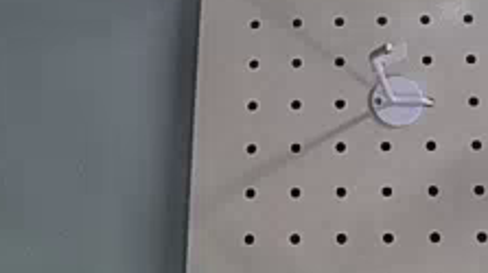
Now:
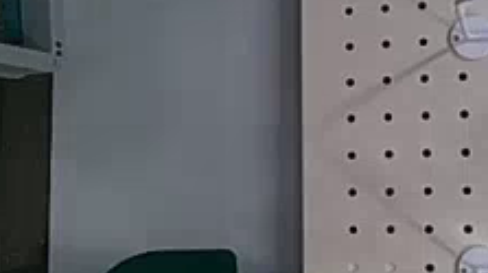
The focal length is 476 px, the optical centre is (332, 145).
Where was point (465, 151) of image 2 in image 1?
[387, 237]
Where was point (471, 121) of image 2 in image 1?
[395, 200]
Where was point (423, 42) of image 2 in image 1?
[340, 104]
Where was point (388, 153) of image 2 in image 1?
[294, 238]
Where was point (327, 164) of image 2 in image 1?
[217, 250]
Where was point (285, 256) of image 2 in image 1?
out of view
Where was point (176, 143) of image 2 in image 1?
[33, 216]
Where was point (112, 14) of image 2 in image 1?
out of view
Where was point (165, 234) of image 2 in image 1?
out of view
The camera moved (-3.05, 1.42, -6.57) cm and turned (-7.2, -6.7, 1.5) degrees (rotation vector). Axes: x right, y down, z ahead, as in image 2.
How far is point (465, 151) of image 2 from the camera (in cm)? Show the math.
Same point in image 1: (387, 237)
Lens distortion: small
Corrected for the turn = (387, 237) rotated by (7.2, 6.7, -1.5) degrees = (445, 175)
Parallax in y = 175 − 151 = 24 px
Pixels from centre = 175 − 145 = 30 px
Depth = (focal length × move down − pixels from centre × move ahead) / parallax = (476 × 1.42 − 30 × (-6.57)) / 24 = (675.92 − (-197.1)) / 24 = 873.02 / 24 = 36.4 cm
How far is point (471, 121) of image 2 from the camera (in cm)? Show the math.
Same point in image 1: (395, 200)
Lens distortion: small
Corrected for the turn = (395, 200) rotated by (7.2, 6.7, -1.5) degrees = (453, 138)
Parallax in x = 453 − 471 = -18 px
Pixels from centre = 453 − 332 = 121 px
Depth = (focal length × move right − pixels from centre × move ahead) / parallax = (476 × (-3.05) − 121 × (-6.57)) / (-18) = (-1451.8 − (-794.97)) / (-18) = -656.83 / (-18) = 36.5 cm
